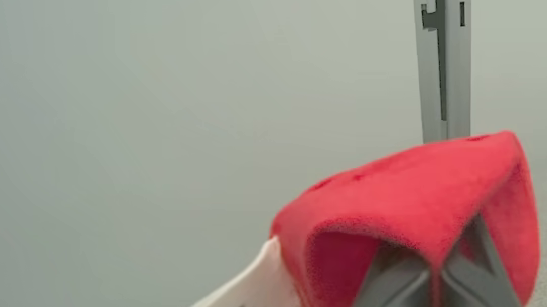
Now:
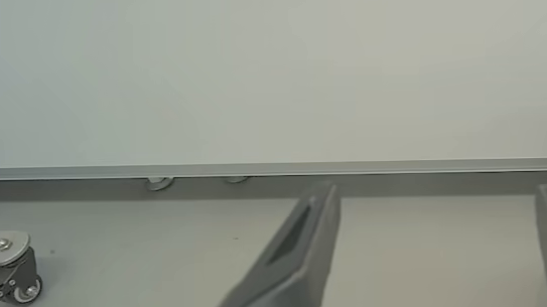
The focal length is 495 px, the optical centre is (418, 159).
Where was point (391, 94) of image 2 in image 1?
[233, 245]
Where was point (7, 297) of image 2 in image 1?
out of view
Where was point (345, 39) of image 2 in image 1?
[195, 214]
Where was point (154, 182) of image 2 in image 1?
out of view
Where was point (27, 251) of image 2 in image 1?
out of view
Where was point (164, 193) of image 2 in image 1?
out of view
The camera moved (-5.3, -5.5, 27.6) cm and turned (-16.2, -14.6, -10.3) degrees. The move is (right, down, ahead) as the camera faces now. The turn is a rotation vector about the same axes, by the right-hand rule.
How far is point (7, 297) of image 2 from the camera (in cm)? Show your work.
Match in image 1: out of view, so can't triangulate
Estimated depth ≈ 53.2 cm
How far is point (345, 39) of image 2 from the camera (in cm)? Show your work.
Match in image 1: (195, 214)
Lens distortion: small
With the camera's turn undone = (195, 214) rotated by (16.2, 14.6, 10.3) degrees = (338, 46)
Parallax in x = 338 - 345 = -7 px, too small to triangulate
Estimated depth ≈ 48.6 cm
